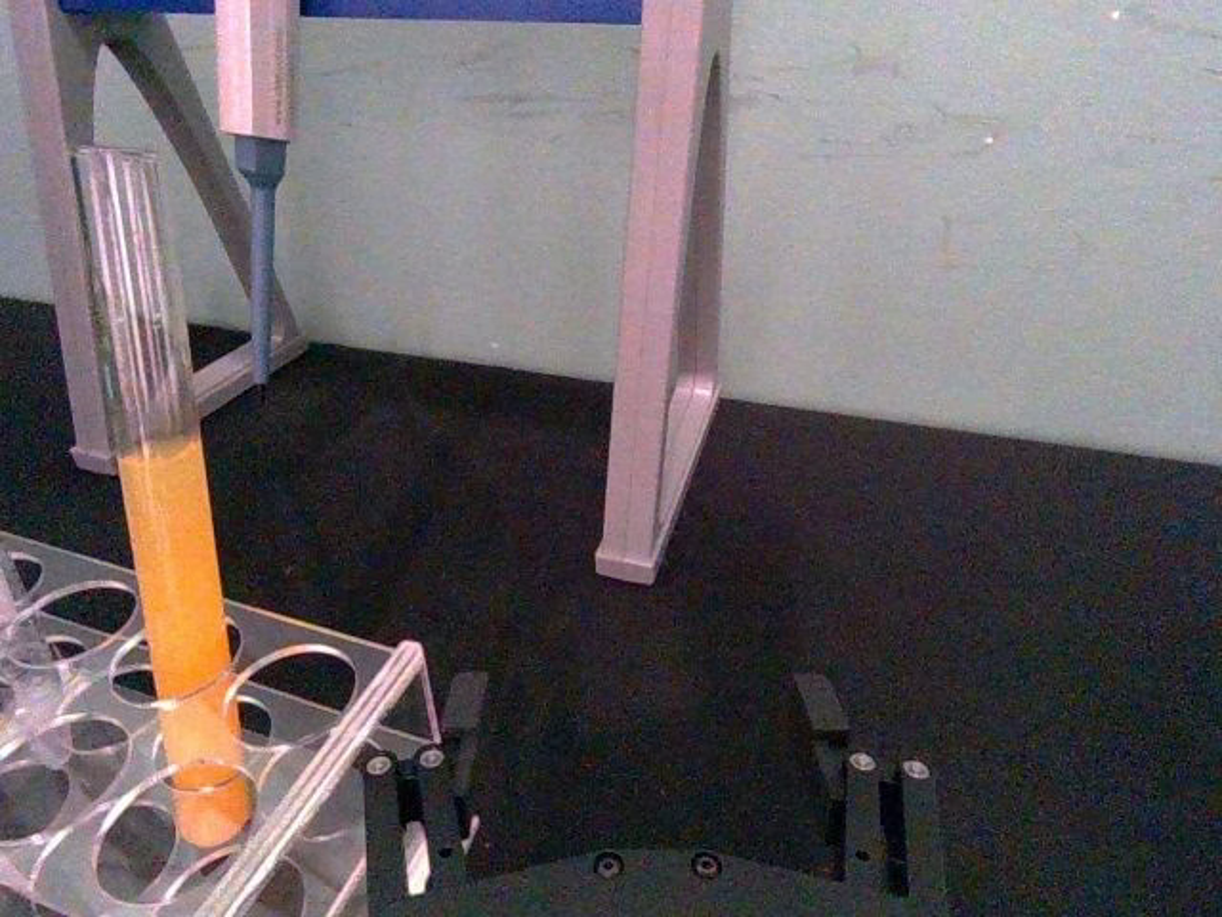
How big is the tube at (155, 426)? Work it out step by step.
Real size ≈ 17.5 cm
Edges: (117, 150), (213, 844)
Size in pixels = sqrt((213 - 117)^2 + (844 - 150)^2) = 701 px
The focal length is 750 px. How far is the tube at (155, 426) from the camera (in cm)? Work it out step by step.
Depth = focal length * real size / size in pixels = 750 * 17.5 / 701 = 18.7 cm
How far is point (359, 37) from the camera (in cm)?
41.2
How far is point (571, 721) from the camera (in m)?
0.260
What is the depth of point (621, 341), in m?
0.286
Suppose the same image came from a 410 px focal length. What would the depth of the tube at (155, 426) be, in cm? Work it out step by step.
Depth = focal length * real size / size in pixels = 410 * 17.5 / 701 = 10.2 cm
